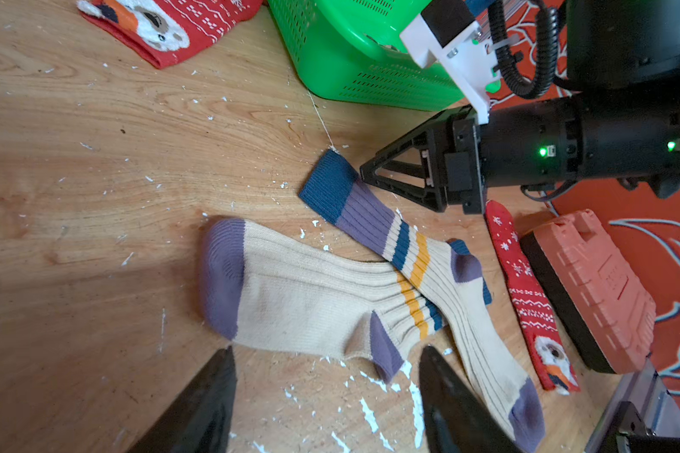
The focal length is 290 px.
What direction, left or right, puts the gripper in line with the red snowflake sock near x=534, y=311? Right.
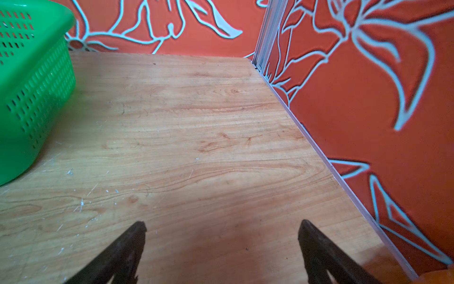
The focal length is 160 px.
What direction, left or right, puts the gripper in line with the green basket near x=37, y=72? Left.
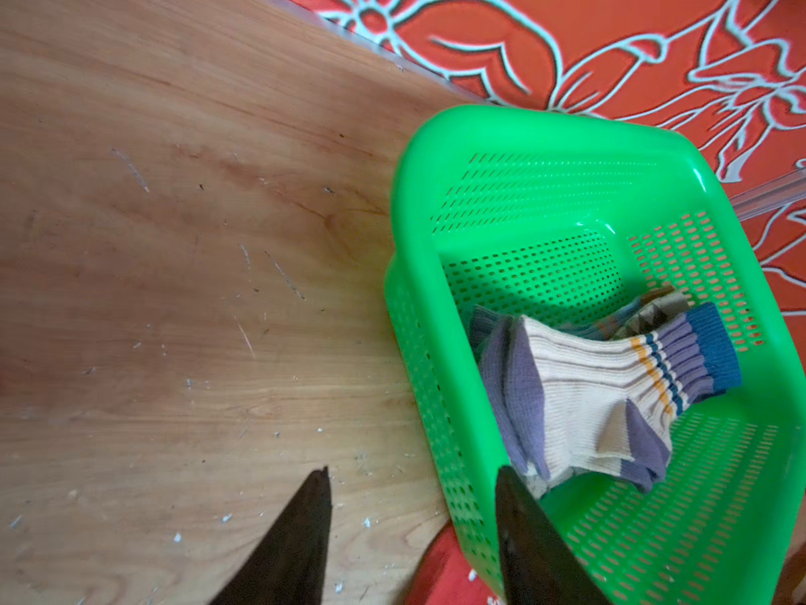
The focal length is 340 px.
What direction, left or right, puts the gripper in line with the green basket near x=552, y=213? Right.
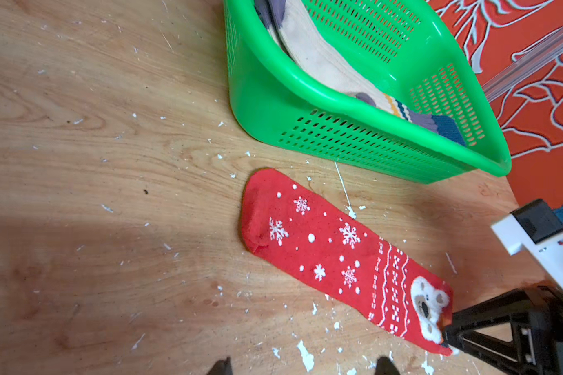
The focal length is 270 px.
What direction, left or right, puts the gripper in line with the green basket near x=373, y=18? Right.
